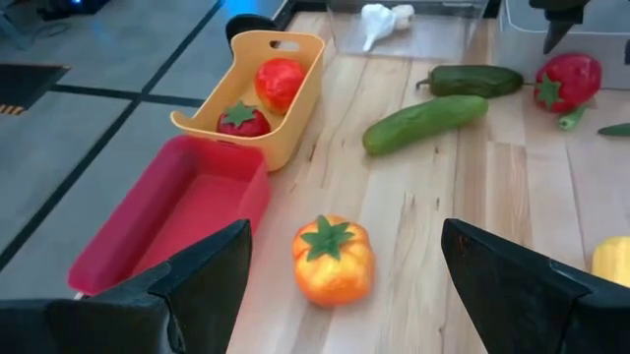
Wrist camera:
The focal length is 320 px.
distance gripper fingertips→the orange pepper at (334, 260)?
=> 158 mm
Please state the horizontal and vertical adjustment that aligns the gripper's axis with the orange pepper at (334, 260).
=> right: 3 mm; down: 95 mm
